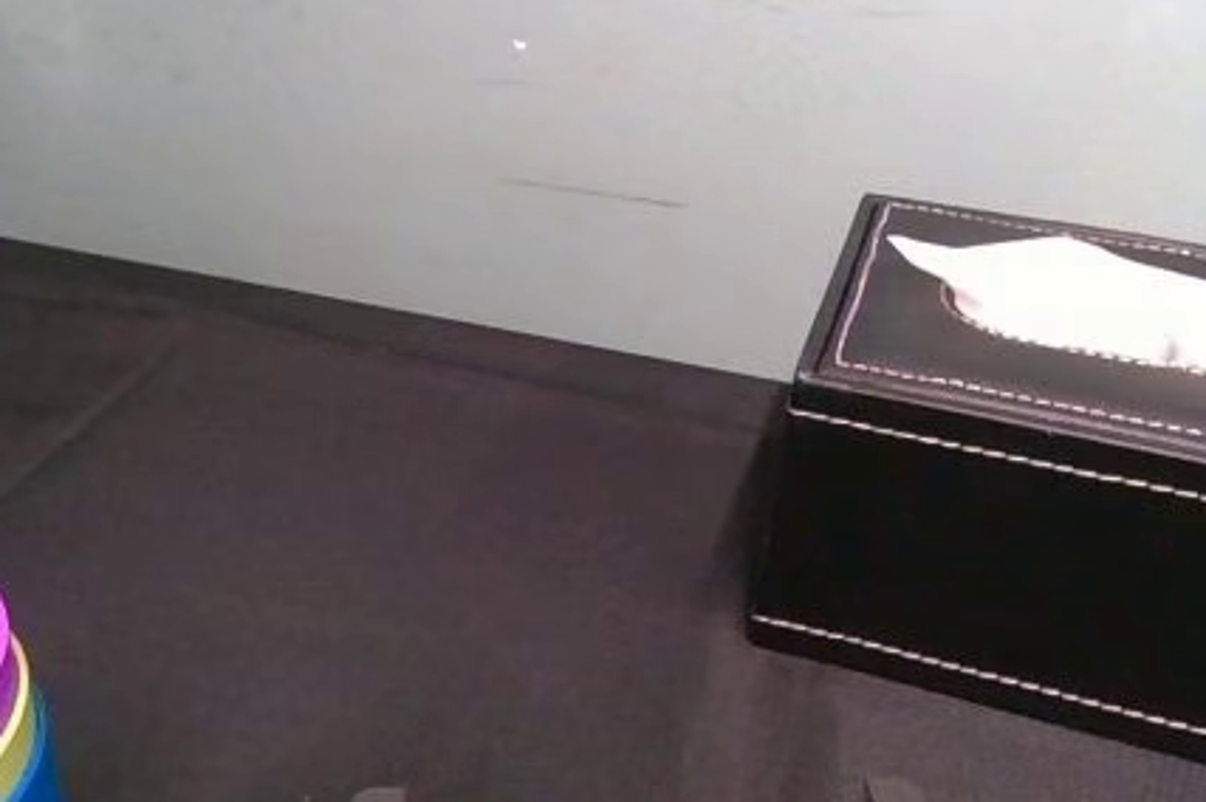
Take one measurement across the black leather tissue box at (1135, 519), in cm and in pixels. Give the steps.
Actual size ≈ 14.5 cm
Edges: (1100, 730), (1183, 243)
Size in pixels = √((1183 − 1100)² + (730 − 243)²) = 494 px
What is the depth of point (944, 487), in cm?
28.1
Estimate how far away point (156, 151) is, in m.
0.82
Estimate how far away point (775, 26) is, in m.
0.62
